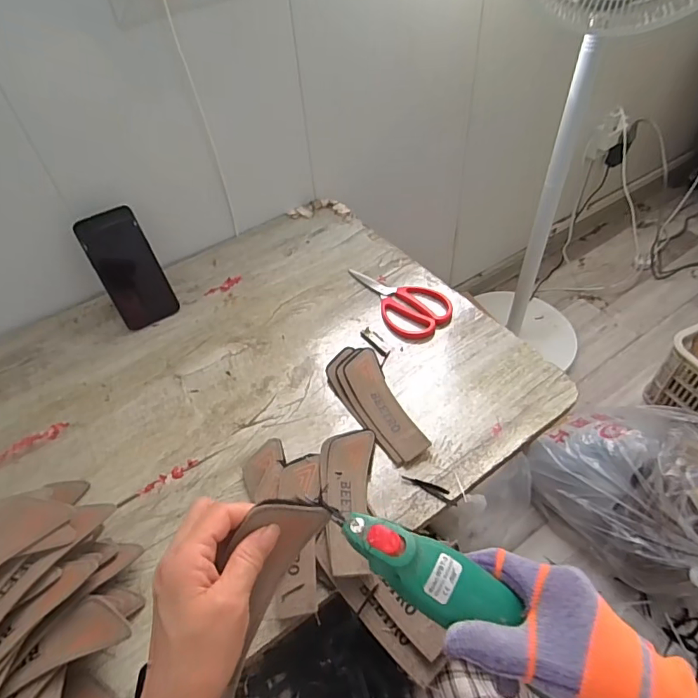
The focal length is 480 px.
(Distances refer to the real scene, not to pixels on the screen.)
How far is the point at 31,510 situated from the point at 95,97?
0.522m

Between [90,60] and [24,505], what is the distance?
0.542 meters

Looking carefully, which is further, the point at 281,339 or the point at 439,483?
the point at 281,339

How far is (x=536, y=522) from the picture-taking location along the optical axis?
3.461 ft

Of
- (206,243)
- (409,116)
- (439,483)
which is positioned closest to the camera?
(439,483)

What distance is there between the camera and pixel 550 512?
1.026 m

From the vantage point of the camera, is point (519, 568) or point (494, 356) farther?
point (494, 356)

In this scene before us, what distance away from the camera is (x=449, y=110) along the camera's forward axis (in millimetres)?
1041

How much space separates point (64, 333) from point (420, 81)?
81.7 centimetres

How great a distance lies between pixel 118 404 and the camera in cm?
64.0

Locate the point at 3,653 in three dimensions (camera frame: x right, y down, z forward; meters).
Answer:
(-0.283, 0.249, 0.391)

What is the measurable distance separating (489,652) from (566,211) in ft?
5.323

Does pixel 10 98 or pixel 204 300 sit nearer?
pixel 10 98

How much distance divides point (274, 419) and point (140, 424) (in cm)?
17.3

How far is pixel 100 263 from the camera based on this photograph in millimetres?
698

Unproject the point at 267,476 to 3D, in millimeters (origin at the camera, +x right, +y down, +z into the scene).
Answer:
(-92, 144, 540)

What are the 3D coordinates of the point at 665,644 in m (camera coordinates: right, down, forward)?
(0.587, 0.549, 0.887)

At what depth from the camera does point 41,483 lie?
0.557 metres

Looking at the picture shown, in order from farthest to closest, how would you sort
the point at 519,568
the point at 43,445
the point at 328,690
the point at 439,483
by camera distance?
the point at 43,445
the point at 439,483
the point at 328,690
the point at 519,568

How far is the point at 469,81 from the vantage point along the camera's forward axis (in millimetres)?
1018

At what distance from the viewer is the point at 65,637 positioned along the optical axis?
0.419m

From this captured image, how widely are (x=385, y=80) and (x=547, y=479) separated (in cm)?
85.2

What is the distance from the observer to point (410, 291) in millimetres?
741
